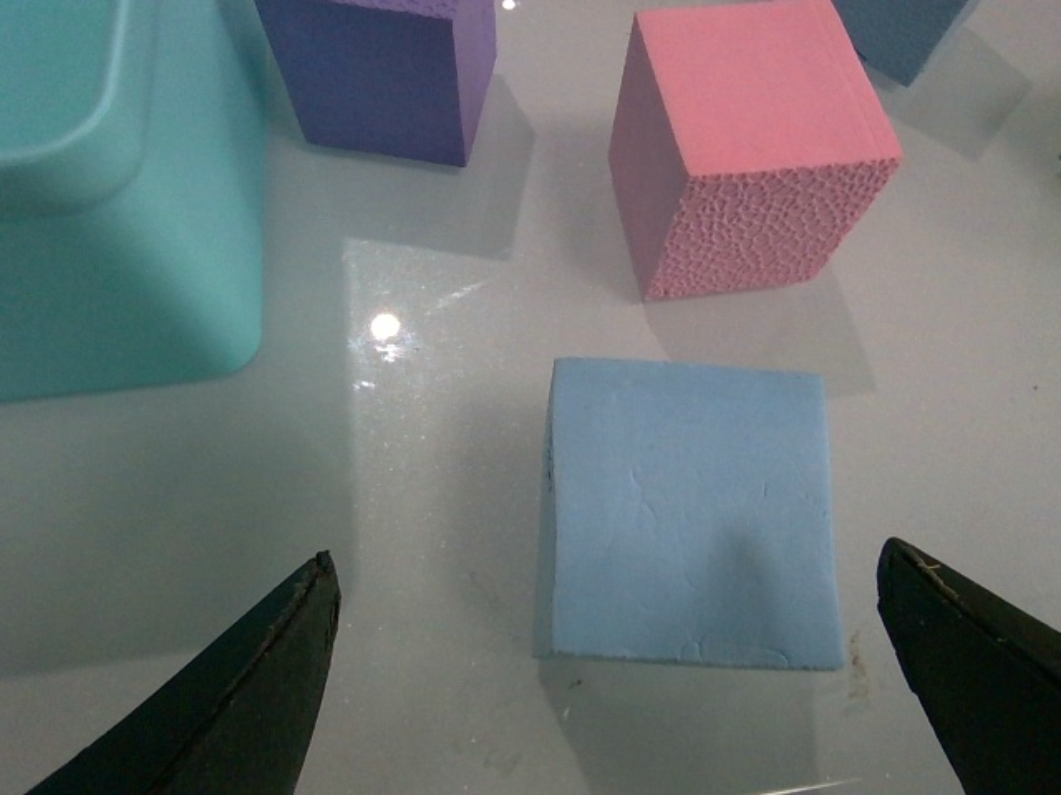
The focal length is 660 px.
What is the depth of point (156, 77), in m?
0.13
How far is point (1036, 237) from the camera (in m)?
0.24
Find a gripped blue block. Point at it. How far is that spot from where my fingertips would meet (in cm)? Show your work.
Where the fingertips would meet: at (588, 546), depth ≈ 10.2 cm
Gripped blue block: at (687, 545), depth ≈ 12.5 cm
Forward = object depth - fingertip depth = 12.5 - 10.2 = 2.3 cm
Right of the fingertips ≈ 2.1 cm
Down from the fingertips ≈ 0.5 cm
Straight-line distance = √(forward² + right² + down²) = √(2.3² + 2.1² + 0.5²) = 3.2 cm
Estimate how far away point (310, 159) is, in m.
0.24
